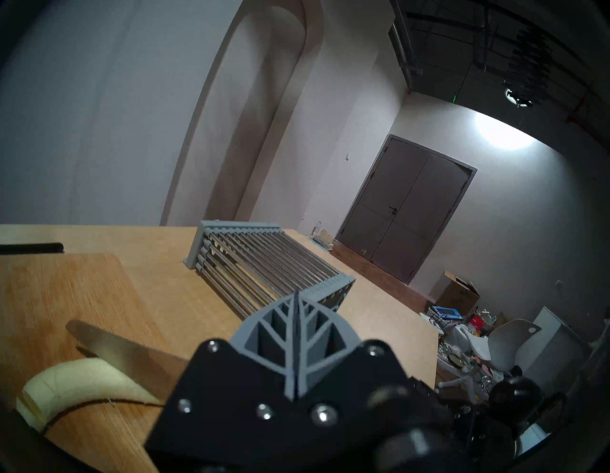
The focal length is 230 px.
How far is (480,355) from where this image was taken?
4.576 ft

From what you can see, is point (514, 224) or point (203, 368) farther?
point (514, 224)

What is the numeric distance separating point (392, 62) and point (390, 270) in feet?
10.84

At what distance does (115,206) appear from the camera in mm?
1187

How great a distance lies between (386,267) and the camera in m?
4.05

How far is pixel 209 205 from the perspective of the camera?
192.5 centimetres

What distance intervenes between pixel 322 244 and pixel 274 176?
796 mm

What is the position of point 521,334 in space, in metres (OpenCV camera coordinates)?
(1.492, 0.672, 1.254)

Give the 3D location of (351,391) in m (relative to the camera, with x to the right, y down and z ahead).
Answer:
(0.013, 0.040, 0.056)

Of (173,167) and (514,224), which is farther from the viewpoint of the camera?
(514,224)

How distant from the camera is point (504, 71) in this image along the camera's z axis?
3086 millimetres

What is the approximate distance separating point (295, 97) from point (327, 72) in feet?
1.33

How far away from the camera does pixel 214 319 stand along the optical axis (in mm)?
320

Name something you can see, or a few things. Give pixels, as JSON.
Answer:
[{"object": "peeled cream banana", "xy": [82, 383]}]

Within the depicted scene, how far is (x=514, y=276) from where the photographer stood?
303.9 centimetres

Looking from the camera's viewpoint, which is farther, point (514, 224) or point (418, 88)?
point (418, 88)

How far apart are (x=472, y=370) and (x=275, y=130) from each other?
2.54 metres

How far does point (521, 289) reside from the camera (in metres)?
2.97
